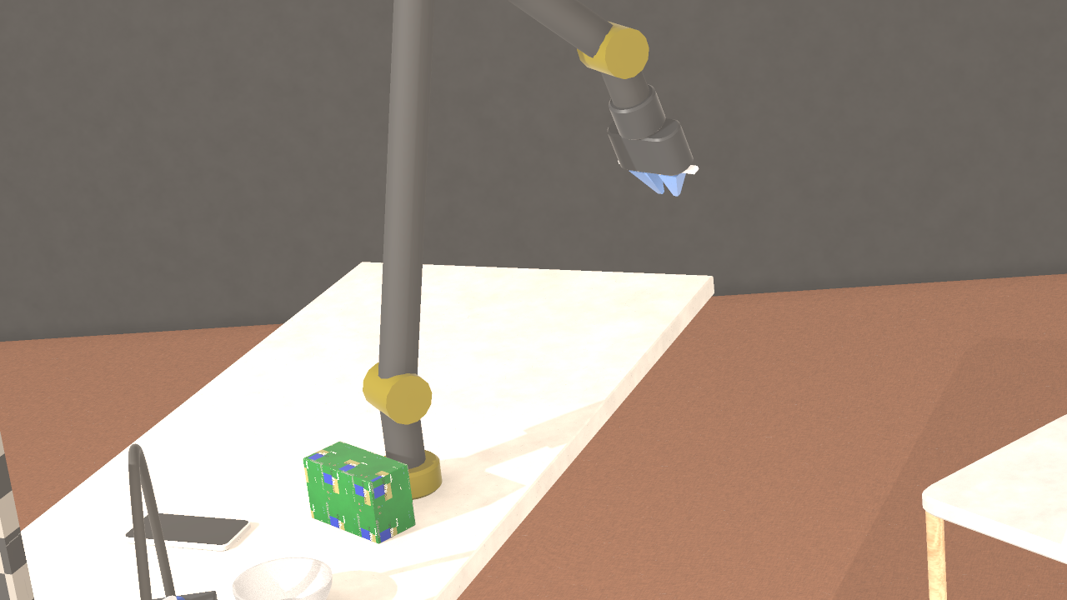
Where along the depth axis is point column 479, row 87, counting from the camera? 18.1 ft
How far is point column 525, row 553 to the box at column 359, row 492? 6.3 ft
If I drew a straight line from the phone at column 195, row 532 to point column 898, row 87, how long would it be? 10.6 ft
